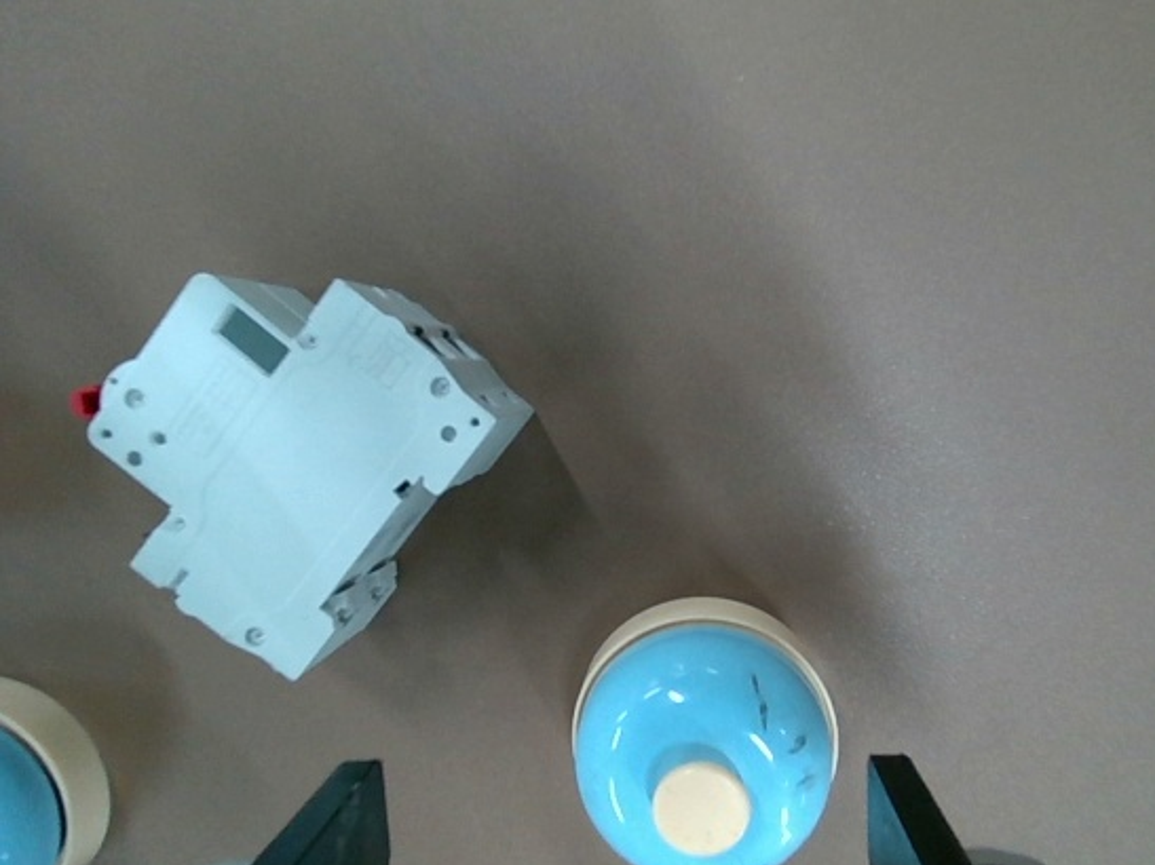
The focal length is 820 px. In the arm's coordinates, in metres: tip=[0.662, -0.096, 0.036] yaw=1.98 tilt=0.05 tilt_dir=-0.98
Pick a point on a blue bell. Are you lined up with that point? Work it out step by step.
Blue bell: at (704, 766)
Going straight down, the gripper lands at: (629, 757)
Error right in the picture ~ 0.016 m
Error up in the picture ~ 0.001 m
Picture right, in the arm's axes = (cos(yaw), sin(yaw)) = (cos(1.98), sin(1.98)) = (-0.398, 0.917)
Picture up, in the arm's axes = (-sin(yaw), cos(yaw)) = (-0.917, -0.398)
Move = error right * picture right + error up * picture up = 0.016 * (-0.398, 0.917) + 0.001 * (-0.917, -0.398) = (-0.007, 0.014) m
New position = tip + move = (0.662, -0.096) + (-0.007, 0.014) = (0.655, -0.082) m
Distance to move = sqrt((-0.007)**2 + 0.014**2) = 0.016 m
Lined up (within 0.02 m)? 0.016 < 0.02, so yes
